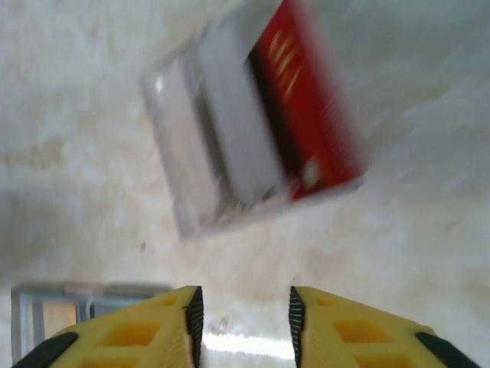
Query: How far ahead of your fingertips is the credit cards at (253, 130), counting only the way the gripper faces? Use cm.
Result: approximately 6.2 centimeters
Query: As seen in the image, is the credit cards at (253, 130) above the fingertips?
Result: yes
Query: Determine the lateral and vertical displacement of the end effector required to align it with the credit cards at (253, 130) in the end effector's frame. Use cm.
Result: right: 0.3 centimeters and up: 3.7 centimeters
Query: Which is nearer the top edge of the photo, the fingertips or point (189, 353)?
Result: the fingertips
